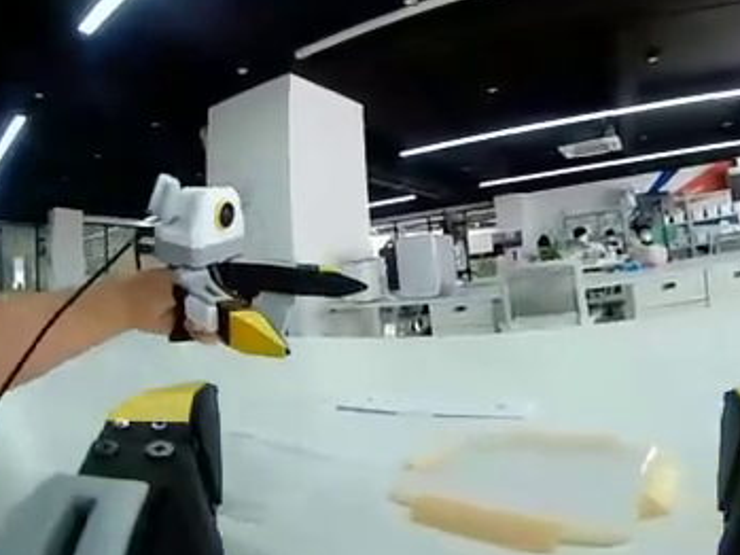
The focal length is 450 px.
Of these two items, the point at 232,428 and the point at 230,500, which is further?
the point at 232,428

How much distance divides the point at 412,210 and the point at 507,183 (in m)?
1.26

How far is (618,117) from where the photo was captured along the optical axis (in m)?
4.43

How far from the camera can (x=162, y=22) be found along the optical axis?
8.943ft

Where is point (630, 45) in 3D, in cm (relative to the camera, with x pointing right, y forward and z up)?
(227.2, 306.7, 204.6)

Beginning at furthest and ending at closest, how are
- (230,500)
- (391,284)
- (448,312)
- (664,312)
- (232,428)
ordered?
(391,284)
(448,312)
(664,312)
(232,428)
(230,500)

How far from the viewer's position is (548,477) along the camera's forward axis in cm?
32.9

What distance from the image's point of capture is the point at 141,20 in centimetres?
264.4

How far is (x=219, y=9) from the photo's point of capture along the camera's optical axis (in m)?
2.70

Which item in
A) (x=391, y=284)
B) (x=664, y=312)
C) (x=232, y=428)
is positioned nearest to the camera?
(x=232, y=428)

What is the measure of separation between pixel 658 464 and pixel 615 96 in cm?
497.2

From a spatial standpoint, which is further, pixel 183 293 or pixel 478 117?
pixel 478 117

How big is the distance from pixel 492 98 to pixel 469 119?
1.818ft

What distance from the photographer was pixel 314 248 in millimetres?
3375

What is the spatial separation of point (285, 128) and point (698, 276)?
2988 mm

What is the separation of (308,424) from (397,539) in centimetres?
30.9

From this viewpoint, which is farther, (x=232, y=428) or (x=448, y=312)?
(x=448, y=312)

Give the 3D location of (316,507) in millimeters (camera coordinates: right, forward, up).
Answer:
(-54, 344, -196)

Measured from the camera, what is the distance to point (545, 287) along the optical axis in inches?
89.37

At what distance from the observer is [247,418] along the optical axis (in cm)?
61.8

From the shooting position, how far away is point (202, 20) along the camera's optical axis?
2781mm

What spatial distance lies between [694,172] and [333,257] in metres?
4.75

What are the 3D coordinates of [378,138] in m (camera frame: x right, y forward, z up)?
(0.076, 5.255, 1.679)
